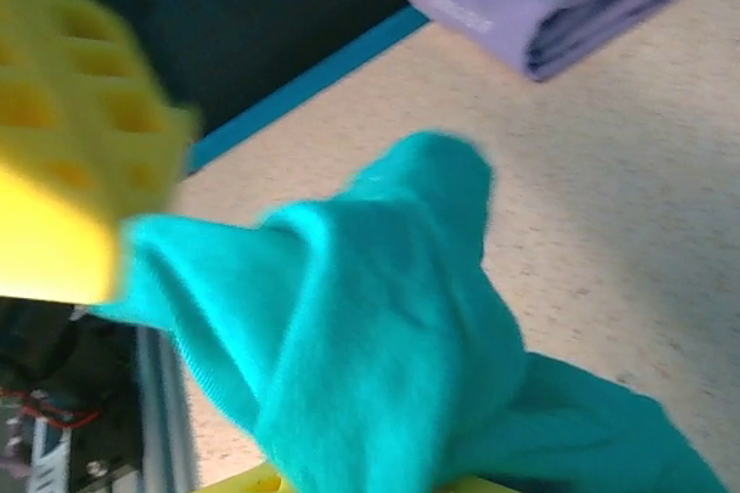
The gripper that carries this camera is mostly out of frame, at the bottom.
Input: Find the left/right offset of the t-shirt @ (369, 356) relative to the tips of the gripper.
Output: For the t-shirt @ (369, 356): 2 millimeters to the right.
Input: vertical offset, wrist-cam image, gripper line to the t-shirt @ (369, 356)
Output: Move 30 millimeters up.
